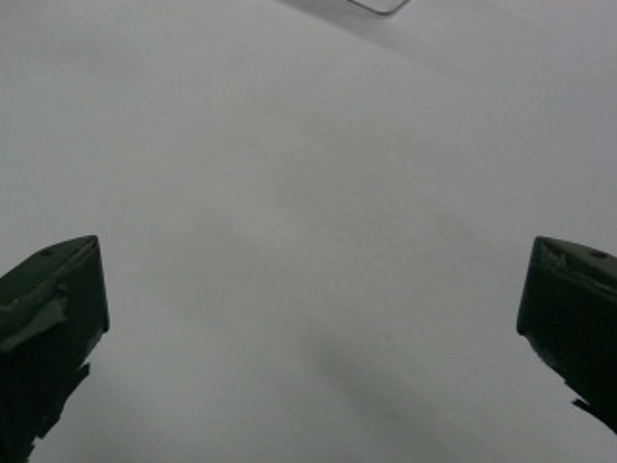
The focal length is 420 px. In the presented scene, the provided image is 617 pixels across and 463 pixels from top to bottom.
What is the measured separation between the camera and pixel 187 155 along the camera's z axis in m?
0.203

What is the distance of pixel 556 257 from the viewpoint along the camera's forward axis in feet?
0.277

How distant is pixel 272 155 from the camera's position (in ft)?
0.667

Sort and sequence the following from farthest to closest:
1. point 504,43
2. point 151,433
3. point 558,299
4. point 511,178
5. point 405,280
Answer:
point 504,43, point 511,178, point 405,280, point 151,433, point 558,299

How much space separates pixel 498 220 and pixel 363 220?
0.057 m

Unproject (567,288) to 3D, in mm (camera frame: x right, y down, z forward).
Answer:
(48, 11, 82)

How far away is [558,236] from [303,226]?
10.6 centimetres

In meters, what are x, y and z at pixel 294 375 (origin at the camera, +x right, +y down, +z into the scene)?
(-0.006, 0.054, 0.157)

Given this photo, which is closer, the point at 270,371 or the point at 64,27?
the point at 270,371

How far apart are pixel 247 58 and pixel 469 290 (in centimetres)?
16.7

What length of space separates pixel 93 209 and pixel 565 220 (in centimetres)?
21.0

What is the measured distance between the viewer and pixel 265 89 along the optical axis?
22.3 centimetres

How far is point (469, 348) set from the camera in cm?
16.2

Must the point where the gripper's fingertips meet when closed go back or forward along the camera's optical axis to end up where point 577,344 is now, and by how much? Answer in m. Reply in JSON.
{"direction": "back", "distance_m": 0.032}

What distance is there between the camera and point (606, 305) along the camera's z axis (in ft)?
0.243

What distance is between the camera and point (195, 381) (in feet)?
0.508

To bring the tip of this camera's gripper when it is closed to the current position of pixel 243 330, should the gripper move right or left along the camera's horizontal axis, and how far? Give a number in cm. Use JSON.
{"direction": "left", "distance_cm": 2.4}

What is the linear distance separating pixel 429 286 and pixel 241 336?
0.254 ft

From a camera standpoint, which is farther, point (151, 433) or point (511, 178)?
point (511, 178)

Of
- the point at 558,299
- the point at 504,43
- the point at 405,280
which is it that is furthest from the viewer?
the point at 504,43

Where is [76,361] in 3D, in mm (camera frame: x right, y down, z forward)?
(-41, 23, 70)

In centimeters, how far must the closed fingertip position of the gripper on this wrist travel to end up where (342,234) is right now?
7.3

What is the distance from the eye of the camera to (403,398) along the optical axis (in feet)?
0.504

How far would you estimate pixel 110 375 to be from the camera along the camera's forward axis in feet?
0.509

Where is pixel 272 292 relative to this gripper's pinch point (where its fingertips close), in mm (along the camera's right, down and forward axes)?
(-14, 18, 59)

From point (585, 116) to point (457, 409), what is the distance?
0.156m

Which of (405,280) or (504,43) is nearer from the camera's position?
(405,280)
